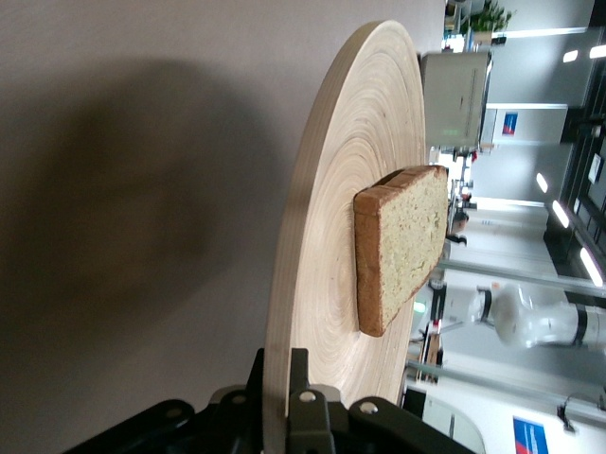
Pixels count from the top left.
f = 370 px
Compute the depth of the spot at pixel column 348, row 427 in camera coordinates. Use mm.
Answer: It's about 109 mm away.
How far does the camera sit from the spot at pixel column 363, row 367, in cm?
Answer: Depth: 28.1 cm.
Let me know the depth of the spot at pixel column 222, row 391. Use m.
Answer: Depth: 0.125 m.
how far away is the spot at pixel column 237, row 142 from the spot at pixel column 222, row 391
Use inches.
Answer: My estimate is 7.1 in.
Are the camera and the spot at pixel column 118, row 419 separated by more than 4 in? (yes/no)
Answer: yes
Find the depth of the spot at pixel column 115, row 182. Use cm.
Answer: It's about 17.2 cm away.
